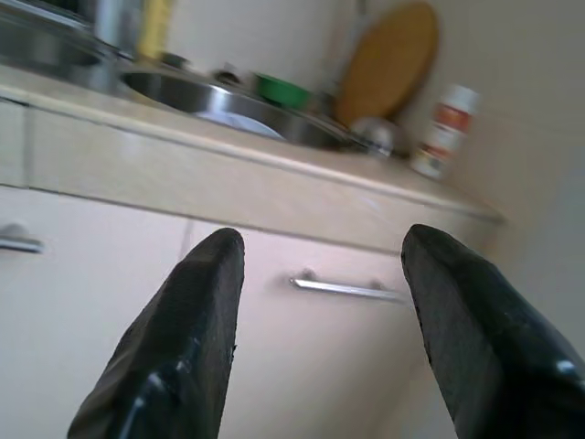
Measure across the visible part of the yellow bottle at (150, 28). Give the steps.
True size ~ 5.2 cm
Opposite edges: (141, 27), (167, 31)
Size in pixels = sqrt((167 - 141)**2 + (31 - 27)**2) = 26 px
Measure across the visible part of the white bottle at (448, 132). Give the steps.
True size ~ 5.3 cm
Opposite edges: (431, 124), (463, 139)
Size in pixels = sqrt((463 - 431)**2 + (139 - 124)**2) = 35 px
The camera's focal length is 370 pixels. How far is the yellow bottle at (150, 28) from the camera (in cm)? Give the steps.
Distance from the camera = focal length * true size / size in pixels = 370 * 5.2 / 26 = 74.0 cm
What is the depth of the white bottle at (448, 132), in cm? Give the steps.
Distance from the camera = focal length * true size / size in pixels = 370 * 5.3 / 35 = 56.0 cm
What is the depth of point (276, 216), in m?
0.411
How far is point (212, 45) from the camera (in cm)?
85.1
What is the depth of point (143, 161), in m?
0.348
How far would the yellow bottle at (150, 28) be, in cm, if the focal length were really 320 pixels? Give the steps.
Distance from the camera = focal length * true size / size in pixels = 320 * 5.2 / 26 = 64.0 cm
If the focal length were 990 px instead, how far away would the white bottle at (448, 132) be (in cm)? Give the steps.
Distance from the camera = focal length * true size / size in pixels = 990 * 5.3 / 35 = 149.9 cm
